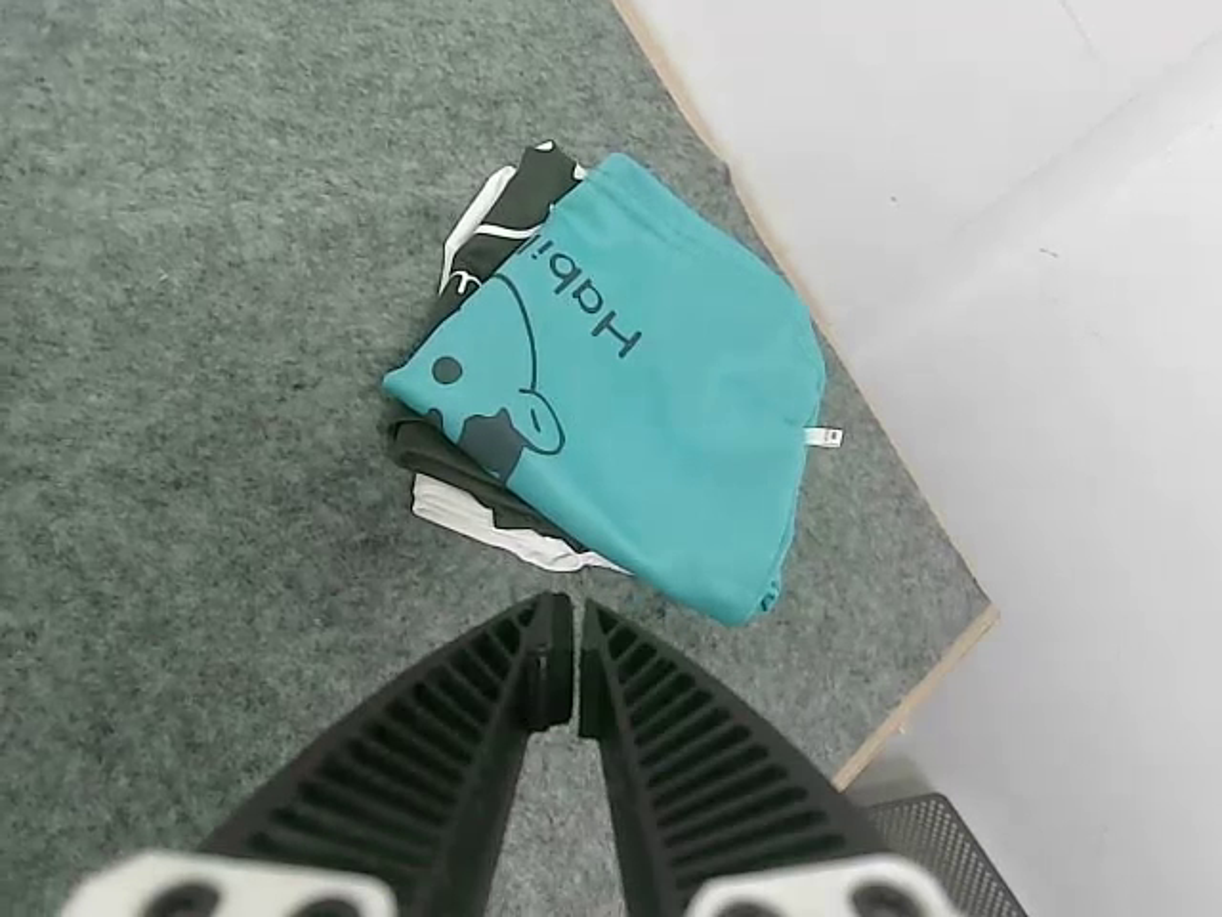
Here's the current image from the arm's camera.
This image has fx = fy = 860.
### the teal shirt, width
Maybe 13.9 centimeters.

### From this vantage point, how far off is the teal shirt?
Somewhere near 31.7 centimeters.

